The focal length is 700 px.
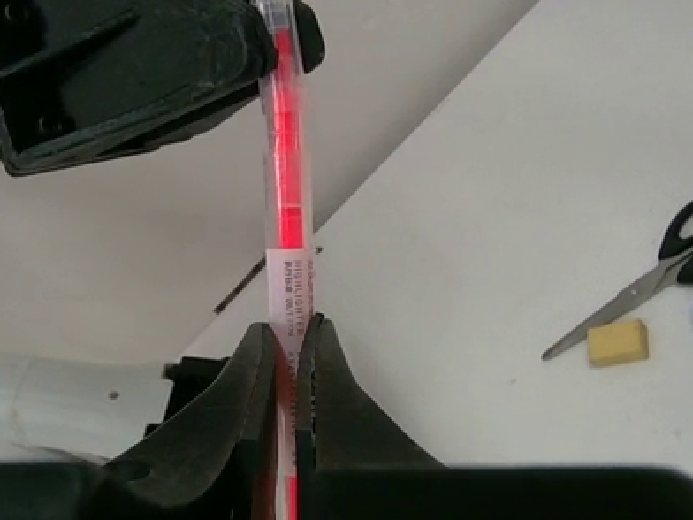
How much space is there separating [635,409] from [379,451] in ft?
1.196

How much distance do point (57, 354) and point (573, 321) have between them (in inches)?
22.04

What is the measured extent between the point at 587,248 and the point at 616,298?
0.164 ft

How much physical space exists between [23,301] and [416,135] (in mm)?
443

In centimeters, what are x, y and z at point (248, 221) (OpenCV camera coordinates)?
(-10.7, -4.1, 75.5)

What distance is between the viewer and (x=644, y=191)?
48.0 centimetres

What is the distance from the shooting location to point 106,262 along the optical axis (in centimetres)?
72.8

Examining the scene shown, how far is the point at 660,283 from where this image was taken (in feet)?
1.418

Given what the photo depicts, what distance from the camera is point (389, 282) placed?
2.020 ft

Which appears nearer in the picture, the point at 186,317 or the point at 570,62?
the point at 570,62

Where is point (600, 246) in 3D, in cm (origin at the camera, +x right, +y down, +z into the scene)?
(17.2, -0.9, 47.9)

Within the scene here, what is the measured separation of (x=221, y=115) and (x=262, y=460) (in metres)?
0.111

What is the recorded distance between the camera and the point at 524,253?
52.4 centimetres

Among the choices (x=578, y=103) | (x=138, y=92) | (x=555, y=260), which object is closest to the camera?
(x=138, y=92)

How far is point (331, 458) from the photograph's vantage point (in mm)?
77

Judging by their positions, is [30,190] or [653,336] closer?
[653,336]

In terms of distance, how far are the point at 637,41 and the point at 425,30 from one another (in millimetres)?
222

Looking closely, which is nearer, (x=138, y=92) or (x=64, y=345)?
(x=138, y=92)

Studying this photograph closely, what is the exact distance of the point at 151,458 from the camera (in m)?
0.077

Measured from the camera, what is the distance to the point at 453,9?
713mm

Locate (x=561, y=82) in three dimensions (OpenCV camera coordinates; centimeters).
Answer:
(18.4, -15.3, 60.1)

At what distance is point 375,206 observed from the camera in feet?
2.282

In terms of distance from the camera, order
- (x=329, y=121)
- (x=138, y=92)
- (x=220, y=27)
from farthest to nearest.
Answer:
(x=329, y=121)
(x=138, y=92)
(x=220, y=27)
